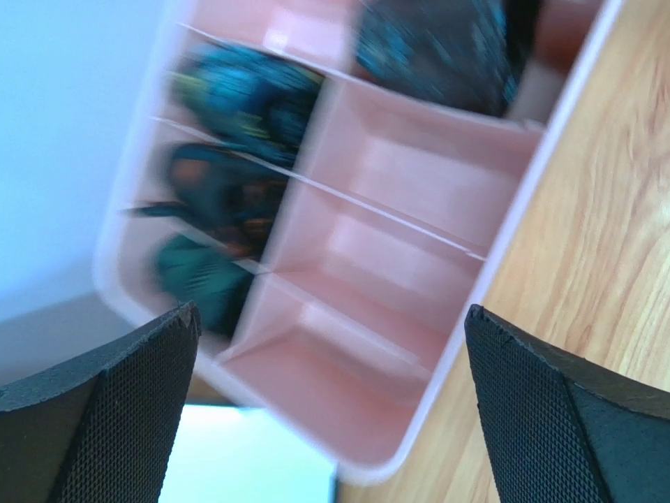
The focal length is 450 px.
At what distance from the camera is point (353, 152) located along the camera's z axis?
304mm

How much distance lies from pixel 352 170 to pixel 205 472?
22.7 cm

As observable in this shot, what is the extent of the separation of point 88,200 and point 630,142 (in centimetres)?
43.5

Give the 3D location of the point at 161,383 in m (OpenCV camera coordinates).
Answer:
(-0.044, 0.033, 0.113)

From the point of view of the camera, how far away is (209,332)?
0.291 metres

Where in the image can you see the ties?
[243, 100]

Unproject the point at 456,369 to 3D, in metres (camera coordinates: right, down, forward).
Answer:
(0.078, 0.076, 0.290)

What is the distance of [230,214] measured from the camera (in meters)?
0.288

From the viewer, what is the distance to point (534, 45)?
10.54 inches

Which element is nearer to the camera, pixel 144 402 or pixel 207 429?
pixel 144 402

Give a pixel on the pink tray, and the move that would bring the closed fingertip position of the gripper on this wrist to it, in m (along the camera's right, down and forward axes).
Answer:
[405, 168], offset (0.049, -0.077, 0.160)

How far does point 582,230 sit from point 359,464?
0.181 m

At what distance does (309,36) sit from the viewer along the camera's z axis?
13.31 inches

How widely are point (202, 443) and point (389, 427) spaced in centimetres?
12.9

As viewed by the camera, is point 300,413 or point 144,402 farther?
point 300,413

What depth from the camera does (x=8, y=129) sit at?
36.7cm

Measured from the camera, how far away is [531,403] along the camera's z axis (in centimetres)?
9.7

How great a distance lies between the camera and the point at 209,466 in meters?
0.301

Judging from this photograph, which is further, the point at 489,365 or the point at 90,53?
the point at 90,53
